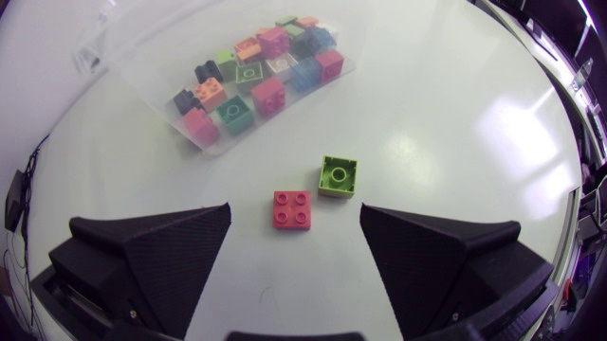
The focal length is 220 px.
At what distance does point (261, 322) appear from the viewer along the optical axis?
0.488ft

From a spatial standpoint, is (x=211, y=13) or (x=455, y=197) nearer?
(x=211, y=13)

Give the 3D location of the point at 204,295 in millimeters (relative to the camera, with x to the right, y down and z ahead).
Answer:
(-86, 135, 160)

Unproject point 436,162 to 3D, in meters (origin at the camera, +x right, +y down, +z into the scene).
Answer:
(0.159, 0.009, 0.203)

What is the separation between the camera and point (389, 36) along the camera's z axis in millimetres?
307

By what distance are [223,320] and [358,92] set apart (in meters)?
0.294

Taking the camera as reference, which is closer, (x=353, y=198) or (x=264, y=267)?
(x=264, y=267)

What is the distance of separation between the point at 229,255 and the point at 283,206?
0.071m

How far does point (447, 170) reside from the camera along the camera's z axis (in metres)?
0.198

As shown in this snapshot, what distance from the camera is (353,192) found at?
173 mm

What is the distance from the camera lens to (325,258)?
173 mm

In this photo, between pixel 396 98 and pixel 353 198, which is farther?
pixel 396 98

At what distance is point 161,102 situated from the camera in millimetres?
129

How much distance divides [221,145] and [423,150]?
0.220 meters

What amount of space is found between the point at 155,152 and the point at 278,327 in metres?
0.244

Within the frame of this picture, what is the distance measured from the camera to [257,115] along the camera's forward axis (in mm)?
216

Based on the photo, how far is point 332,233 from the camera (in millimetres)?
183
